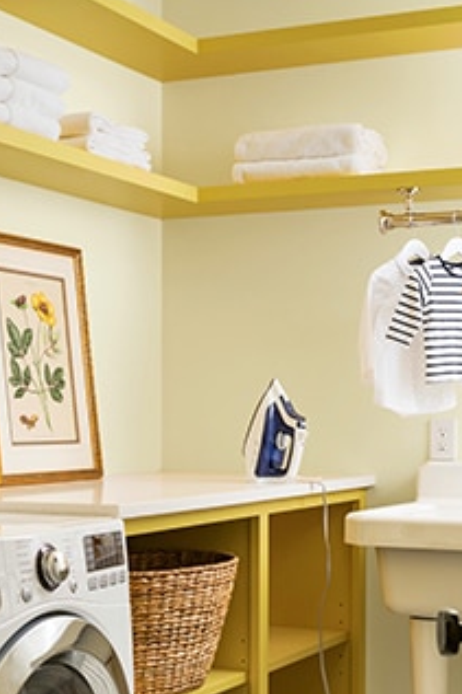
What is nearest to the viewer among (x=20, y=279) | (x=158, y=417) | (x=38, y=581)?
(x=38, y=581)

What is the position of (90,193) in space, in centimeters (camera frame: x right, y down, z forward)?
(-37, -41, 367)

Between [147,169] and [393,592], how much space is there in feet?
4.19

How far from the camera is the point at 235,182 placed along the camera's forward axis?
3.84 meters

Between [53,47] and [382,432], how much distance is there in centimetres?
137

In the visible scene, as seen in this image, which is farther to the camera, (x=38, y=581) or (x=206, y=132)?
(x=206, y=132)

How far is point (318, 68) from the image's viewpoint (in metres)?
3.99

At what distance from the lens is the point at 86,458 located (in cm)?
356

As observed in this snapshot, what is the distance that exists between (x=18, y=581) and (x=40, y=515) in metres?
0.44

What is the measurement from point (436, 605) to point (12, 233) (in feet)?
4.50

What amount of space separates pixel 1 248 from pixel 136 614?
1.06 m

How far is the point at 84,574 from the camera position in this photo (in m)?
2.28

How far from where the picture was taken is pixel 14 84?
306 cm

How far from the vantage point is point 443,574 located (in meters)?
3.14

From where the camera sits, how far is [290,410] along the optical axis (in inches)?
134

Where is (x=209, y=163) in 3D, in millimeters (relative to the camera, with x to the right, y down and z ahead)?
(-65, -545, 4111)

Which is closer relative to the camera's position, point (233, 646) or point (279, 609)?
point (233, 646)

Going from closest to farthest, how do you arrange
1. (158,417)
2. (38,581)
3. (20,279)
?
1. (38,581)
2. (20,279)
3. (158,417)

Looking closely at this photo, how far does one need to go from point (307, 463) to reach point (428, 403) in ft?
1.61

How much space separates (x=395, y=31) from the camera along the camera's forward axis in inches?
143

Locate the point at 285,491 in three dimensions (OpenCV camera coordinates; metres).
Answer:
(0.13, 0.34, 3.23)

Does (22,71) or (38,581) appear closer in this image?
(38,581)

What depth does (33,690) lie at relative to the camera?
7.13 ft
